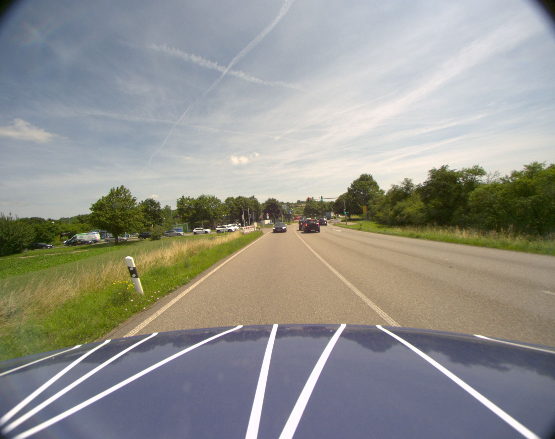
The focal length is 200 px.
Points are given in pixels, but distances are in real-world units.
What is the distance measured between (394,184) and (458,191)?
45.3ft

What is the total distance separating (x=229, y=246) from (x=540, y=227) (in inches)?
852

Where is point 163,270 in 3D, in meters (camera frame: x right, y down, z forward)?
(-3.87, 1.74, 6.71)

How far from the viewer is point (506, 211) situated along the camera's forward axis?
15957 millimetres

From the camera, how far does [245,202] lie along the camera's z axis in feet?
236

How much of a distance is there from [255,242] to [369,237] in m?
9.44

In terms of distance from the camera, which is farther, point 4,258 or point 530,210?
point 4,258

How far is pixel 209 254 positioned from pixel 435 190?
24.2 m

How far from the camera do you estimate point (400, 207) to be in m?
31.4

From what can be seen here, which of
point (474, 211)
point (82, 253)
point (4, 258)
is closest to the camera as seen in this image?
point (474, 211)

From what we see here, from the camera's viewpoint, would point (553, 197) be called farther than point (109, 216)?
No

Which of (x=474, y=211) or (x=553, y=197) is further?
(x=474, y=211)

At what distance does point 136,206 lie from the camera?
1532 inches

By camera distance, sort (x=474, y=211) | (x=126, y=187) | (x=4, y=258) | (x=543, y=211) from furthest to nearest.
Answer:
1. (x=126, y=187)
2. (x=4, y=258)
3. (x=474, y=211)
4. (x=543, y=211)

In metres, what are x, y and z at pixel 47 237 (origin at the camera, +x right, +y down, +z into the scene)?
(-57.39, 4.65, 49.32)

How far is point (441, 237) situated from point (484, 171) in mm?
12787

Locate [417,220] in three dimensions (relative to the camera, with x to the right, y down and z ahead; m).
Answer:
(20.09, 0.22, 29.00)

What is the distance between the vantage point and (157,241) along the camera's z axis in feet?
110

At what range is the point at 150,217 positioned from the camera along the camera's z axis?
57.6 m

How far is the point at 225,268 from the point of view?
7.60m

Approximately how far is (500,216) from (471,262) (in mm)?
15202

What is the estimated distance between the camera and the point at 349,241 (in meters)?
14.7

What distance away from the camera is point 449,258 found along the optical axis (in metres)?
7.57
